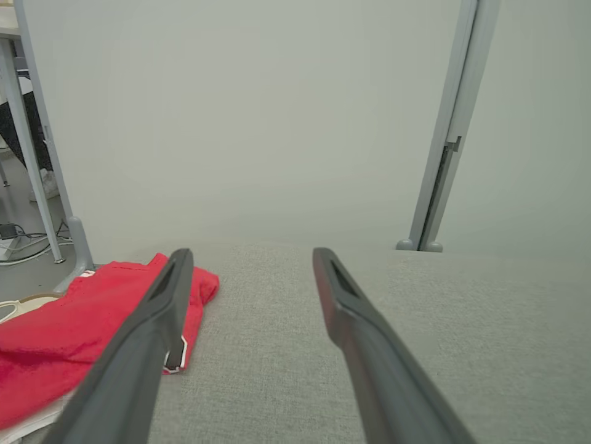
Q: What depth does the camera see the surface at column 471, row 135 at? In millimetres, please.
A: 730 millimetres
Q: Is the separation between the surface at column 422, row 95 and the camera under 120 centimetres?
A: yes
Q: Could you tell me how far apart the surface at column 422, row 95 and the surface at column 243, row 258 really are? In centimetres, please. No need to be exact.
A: 55 centimetres
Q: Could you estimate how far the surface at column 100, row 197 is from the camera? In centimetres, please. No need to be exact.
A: 82 centimetres
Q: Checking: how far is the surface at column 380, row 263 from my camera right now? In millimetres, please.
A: 452 millimetres
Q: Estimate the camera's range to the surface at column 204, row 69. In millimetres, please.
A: 692 millimetres
